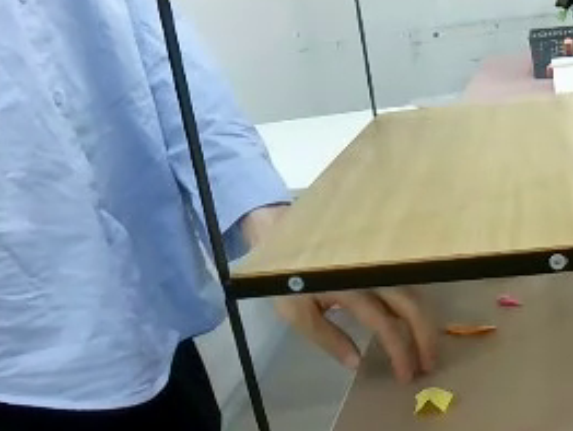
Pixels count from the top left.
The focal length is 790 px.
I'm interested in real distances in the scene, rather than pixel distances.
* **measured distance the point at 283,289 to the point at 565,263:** 5.4 inches
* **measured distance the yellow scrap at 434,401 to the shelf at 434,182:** 6.3 inches
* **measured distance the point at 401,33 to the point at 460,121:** 120.4 inches
